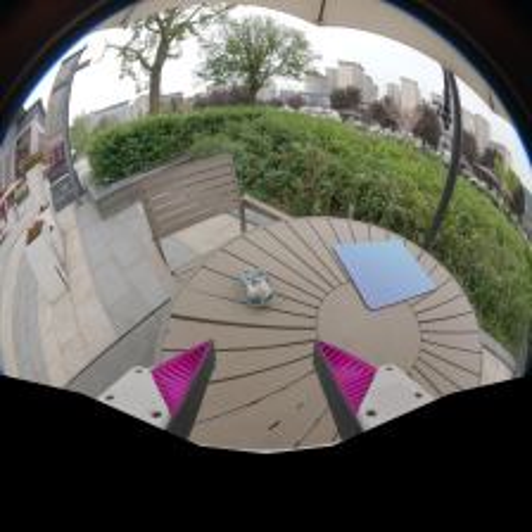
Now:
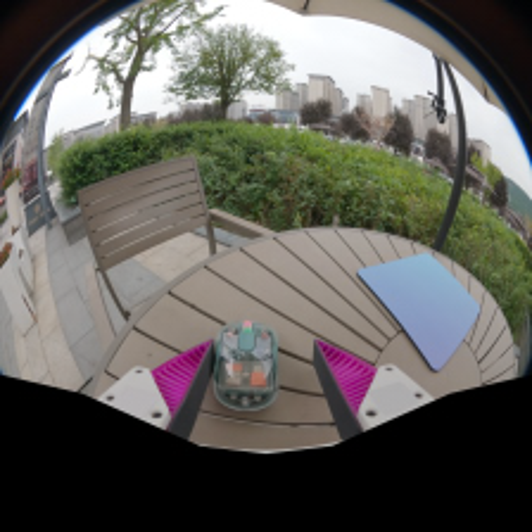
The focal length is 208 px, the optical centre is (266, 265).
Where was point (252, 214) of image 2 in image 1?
[278, 198]
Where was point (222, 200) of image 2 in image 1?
[251, 183]
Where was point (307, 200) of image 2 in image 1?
[326, 189]
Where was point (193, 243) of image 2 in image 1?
[224, 221]
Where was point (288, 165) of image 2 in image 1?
[312, 155]
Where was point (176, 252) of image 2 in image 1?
[209, 228]
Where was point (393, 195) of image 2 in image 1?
[402, 191]
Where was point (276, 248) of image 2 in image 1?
[286, 229]
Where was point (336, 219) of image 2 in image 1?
[351, 207]
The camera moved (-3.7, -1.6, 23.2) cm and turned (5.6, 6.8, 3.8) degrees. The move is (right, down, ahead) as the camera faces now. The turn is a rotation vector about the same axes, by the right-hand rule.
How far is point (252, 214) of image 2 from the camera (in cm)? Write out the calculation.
In image 1: (278, 198)
Lens distortion: small
Without the rotation = (278, 198) rotated by (-5.6, -6.8, -3.8) degrees = (250, 220)
Parallax in y = 220 - 214 = 6 px, too small to triangulate
Depth by eye ~ 197.9 cm
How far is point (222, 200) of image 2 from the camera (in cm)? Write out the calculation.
In image 1: (251, 183)
Lens distortion: small
Without the rotation = (251, 183) rotated by (-5.6, -6.8, -3.8) degrees = (222, 206)
Parallax in y = 206 - 200 = 6 px, too small to triangulate
Depth by eye ~ 211.3 cm
